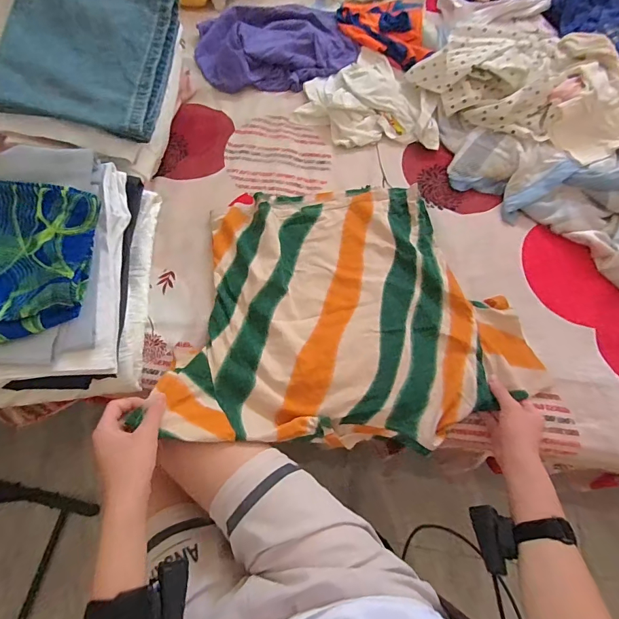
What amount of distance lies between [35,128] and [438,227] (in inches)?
28.49

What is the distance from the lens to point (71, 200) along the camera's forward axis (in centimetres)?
53.4

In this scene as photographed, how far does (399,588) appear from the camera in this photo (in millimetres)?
490

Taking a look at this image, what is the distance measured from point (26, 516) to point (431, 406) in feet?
3.613

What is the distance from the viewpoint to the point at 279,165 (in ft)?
2.638

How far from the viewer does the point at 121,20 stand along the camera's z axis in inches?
24.72

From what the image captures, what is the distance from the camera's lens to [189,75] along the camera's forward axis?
0.851 meters

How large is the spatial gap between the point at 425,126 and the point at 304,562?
2.686 feet

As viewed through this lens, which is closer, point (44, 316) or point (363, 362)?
point (44, 316)

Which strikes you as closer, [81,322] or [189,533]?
[81,322]

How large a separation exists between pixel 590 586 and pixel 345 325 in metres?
0.413

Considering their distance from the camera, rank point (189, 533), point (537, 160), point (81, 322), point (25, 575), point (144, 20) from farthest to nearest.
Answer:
point (25, 575) → point (537, 160) → point (144, 20) → point (189, 533) → point (81, 322)

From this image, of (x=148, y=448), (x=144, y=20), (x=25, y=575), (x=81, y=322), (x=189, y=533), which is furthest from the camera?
(x=25, y=575)

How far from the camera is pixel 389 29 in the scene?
3.079ft

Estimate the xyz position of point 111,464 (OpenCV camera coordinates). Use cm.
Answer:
(-22.6, 17.6, 44.1)

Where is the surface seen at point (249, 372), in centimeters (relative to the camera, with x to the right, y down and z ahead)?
(-9.4, 9.8, 60.9)

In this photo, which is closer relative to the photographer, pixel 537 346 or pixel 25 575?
pixel 537 346

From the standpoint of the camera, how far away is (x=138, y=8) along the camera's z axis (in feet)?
2.087

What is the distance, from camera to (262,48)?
2.884ft

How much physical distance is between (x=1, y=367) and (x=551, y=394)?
823 millimetres

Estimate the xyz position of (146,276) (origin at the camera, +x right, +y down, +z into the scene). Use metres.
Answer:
(-0.281, -0.057, 0.656)

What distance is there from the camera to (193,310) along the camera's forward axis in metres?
0.657

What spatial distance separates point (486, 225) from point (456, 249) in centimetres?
8.8
